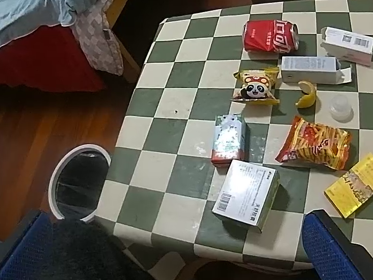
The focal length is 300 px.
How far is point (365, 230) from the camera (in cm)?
34.6
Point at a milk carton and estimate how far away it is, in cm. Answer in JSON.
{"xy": [229, 140], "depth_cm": 47.7}
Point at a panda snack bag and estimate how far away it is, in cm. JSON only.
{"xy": [256, 86], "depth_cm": 49.1}
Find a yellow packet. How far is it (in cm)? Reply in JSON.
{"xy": [357, 183], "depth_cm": 37.4}
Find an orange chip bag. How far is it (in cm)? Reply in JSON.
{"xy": [314, 143], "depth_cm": 42.8}
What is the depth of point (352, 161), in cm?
40.4
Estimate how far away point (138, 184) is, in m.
0.54
